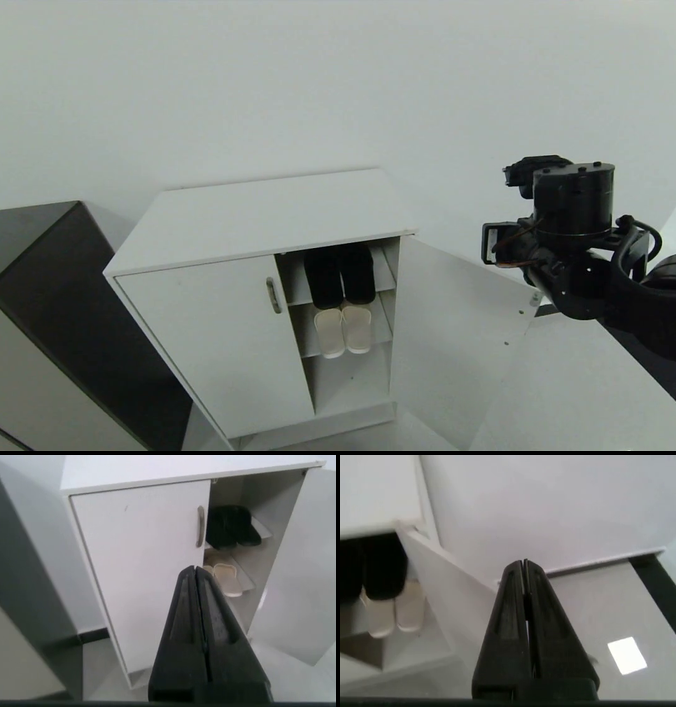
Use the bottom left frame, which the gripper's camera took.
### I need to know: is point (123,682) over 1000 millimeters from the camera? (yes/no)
no

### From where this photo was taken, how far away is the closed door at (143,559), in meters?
0.454 meters

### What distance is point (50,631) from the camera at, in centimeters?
64.5 centimeters

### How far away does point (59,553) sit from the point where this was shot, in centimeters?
67.6 centimeters

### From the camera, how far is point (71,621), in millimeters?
851 millimeters

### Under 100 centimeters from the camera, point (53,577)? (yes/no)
yes

